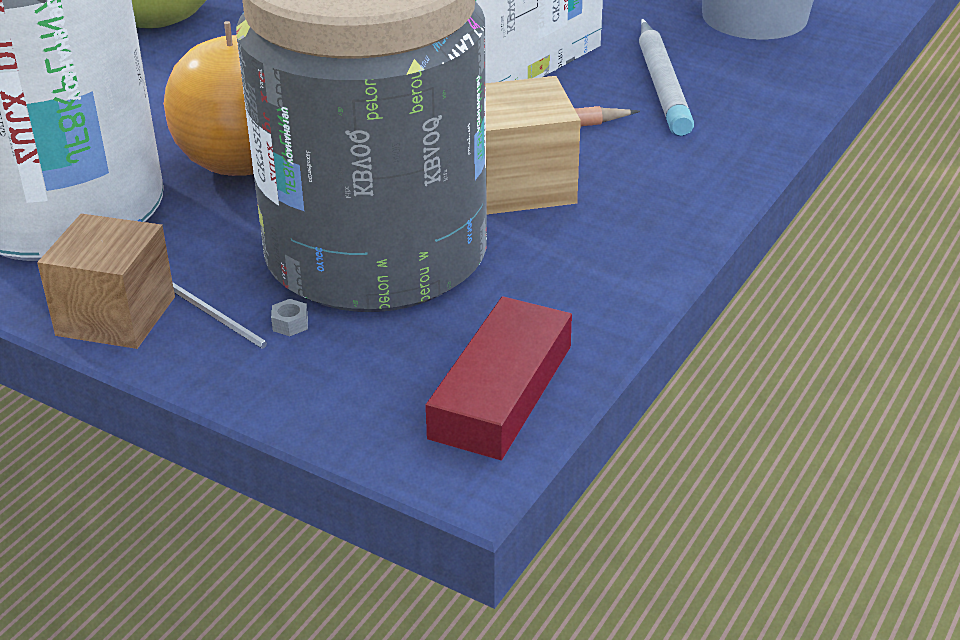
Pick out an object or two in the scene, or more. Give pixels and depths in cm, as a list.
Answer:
- marker (665,81): 64.9 cm
- block (499,378): 46.7 cm

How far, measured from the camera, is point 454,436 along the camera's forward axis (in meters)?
0.461

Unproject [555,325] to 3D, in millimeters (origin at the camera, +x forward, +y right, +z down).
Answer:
(491, 27, 2)

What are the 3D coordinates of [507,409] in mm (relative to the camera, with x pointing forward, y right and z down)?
(455, 9, 29)

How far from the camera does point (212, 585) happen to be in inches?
55.23

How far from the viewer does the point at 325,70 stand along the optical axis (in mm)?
461

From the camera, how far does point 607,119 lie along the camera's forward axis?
63.6 cm

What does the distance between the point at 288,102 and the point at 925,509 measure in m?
1.178

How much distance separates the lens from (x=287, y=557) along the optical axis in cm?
143.3

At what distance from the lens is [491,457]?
1.507 ft

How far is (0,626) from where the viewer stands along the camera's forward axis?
1363 mm

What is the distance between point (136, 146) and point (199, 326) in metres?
0.083

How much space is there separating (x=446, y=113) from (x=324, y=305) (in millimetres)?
94

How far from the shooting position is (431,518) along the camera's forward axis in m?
0.439

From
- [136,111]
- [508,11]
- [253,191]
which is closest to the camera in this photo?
[136,111]

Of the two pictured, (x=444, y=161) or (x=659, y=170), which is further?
(x=659, y=170)

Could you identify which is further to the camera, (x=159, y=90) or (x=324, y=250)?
(x=159, y=90)

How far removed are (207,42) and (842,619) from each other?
997 millimetres
